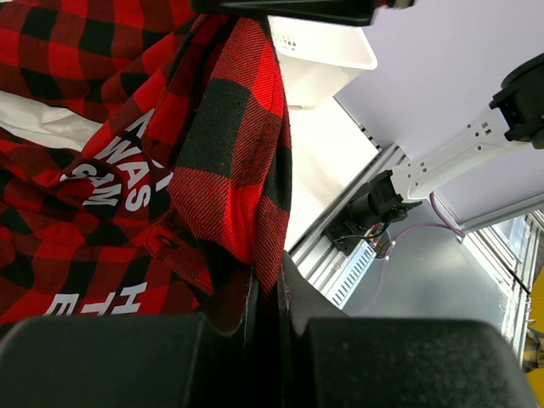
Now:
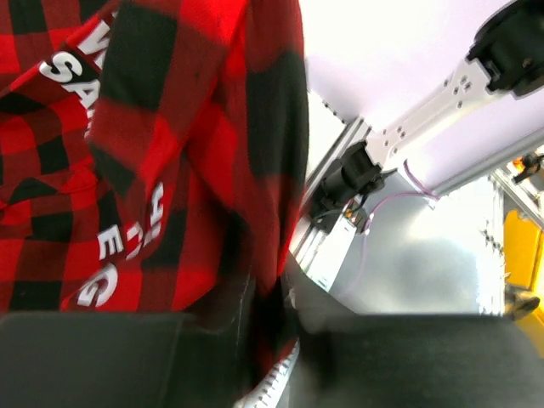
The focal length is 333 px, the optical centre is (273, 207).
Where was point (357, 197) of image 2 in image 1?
[380, 223]
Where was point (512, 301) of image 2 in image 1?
[535, 348]
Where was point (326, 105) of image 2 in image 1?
[363, 130]
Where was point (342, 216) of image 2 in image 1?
[363, 240]
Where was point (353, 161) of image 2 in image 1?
[378, 188]
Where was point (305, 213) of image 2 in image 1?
[328, 233]
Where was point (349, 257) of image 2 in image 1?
[367, 279]
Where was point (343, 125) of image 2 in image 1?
[377, 150]
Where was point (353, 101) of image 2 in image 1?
[390, 127]
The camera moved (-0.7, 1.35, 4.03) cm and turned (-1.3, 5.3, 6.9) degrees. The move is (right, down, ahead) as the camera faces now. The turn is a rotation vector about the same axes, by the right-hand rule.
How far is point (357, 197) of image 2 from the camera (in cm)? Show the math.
Same point in image 1: (380, 223)
Lens distortion: small
With the camera's turn undone = (380, 223) rotated by (1.3, -5.3, -6.9) degrees = (348, 204)
Parallax in x = 348 − 357 = -9 px, too small to triangulate
Depth ≈ 71.7 cm
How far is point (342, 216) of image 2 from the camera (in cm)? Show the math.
Same point in image 1: (363, 240)
Lens distortion: small
With the camera's turn undone = (363, 240) rotated by (1.3, -5.3, -6.9) degrees = (333, 223)
Parallax in x = 333 − 342 = -9 px, too small to triangulate
Depth ≈ 66.6 cm
